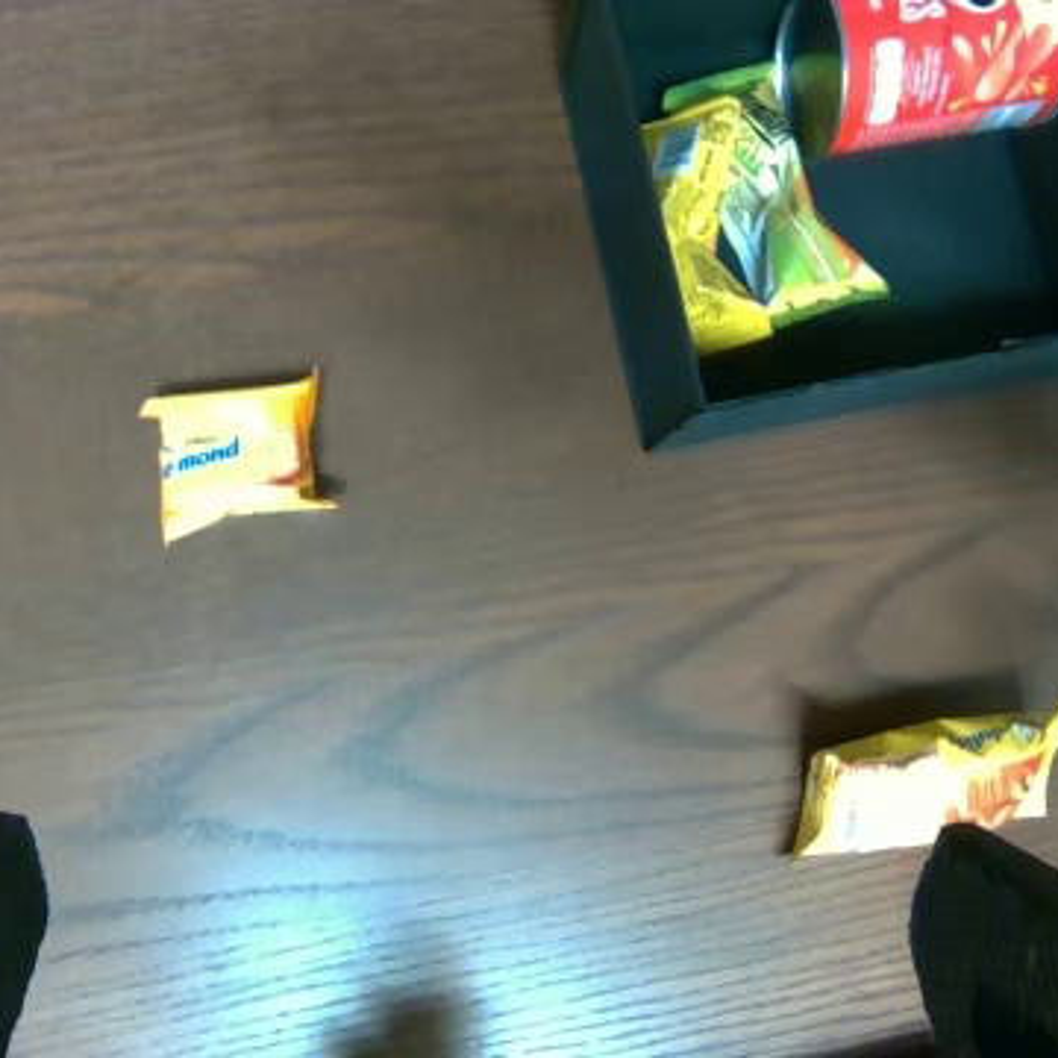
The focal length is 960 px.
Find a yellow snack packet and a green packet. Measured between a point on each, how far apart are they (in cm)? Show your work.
Yellow snack packet: pixel (239, 459), depth ≈ 38.3 cm
Green packet: pixel (800, 268), depth ≈ 38.9 cm
Offset in the image plane ≈ 24.1 cm
Depth offset = 38.9 − 38.3 = 0.6 cm
Straight-line distance = √(offset in the image plane² + depth offset²) = √(24.1² + 0.6²) = 24.1 cm
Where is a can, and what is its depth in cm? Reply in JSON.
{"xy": [906, 72], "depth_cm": 36.7}
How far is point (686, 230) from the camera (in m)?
0.393
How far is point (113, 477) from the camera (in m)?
0.408
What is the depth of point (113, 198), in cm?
41.9
